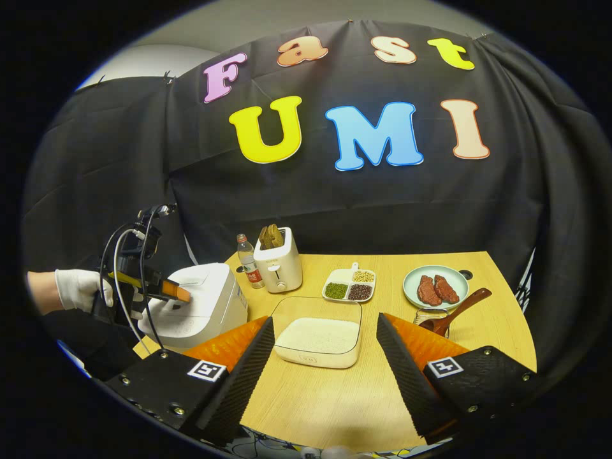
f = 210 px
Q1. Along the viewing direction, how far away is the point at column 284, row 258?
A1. Roughly 56.9 cm

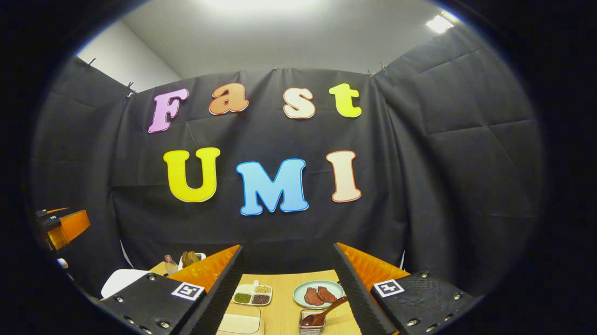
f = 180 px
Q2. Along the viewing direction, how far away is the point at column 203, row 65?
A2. Roughly 180.2 cm

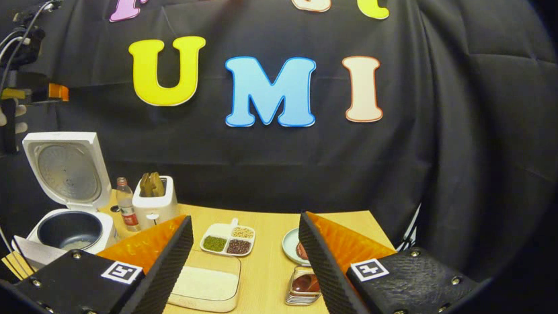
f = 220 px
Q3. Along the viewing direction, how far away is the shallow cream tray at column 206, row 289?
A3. Roughly 40.1 cm

